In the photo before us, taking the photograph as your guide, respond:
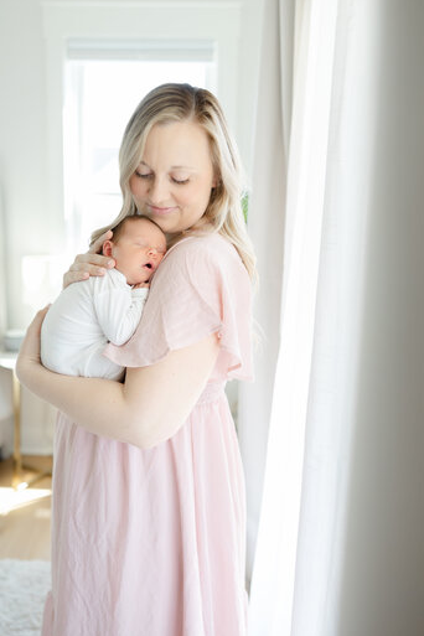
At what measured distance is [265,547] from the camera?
171 centimetres

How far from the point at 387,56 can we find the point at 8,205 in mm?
2980

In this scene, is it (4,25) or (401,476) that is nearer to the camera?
(401,476)

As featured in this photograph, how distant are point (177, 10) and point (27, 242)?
1541mm

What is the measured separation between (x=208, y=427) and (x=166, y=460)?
0.10 m

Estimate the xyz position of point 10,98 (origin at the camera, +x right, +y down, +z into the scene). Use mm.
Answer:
(-1139, -1241, 3121)

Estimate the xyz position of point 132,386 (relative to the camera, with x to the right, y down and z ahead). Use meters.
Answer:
(-0.13, 0.11, 0.89)

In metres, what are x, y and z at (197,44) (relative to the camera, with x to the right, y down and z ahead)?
(-0.08, -1.51, 3.05)

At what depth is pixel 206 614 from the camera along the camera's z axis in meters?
1.05

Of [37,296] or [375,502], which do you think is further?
[37,296]

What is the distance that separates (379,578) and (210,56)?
9.76 ft

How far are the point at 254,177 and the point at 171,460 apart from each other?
4.05 feet

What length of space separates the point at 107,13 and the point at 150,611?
117 inches

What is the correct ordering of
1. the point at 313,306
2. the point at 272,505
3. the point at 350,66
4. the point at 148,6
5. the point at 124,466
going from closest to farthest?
the point at 350,66
the point at 124,466
the point at 313,306
the point at 272,505
the point at 148,6

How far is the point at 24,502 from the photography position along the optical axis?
2.83 meters

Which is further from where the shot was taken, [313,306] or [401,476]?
[313,306]

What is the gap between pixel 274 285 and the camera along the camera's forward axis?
6.54 feet

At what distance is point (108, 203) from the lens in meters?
3.33

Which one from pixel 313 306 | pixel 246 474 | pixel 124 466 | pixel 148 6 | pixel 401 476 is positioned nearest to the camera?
pixel 401 476

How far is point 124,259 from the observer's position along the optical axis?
3.38 feet

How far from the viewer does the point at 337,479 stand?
0.85 m

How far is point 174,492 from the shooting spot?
102cm

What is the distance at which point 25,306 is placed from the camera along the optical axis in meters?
3.31
